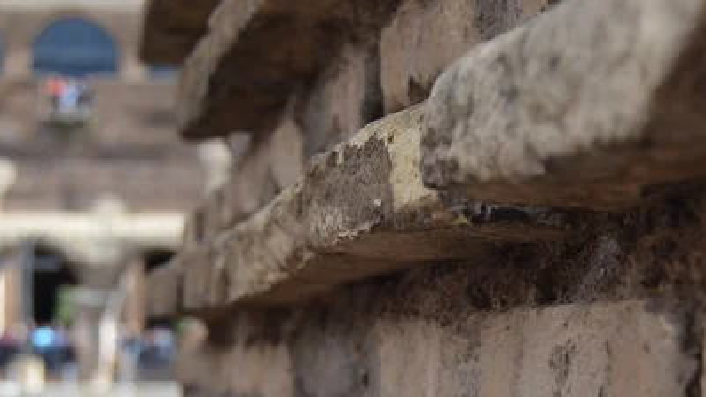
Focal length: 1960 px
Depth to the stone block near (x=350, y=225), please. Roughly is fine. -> Relative to the camera, the stone block near (x=350, y=225) sits at a depth of 126 centimetres.
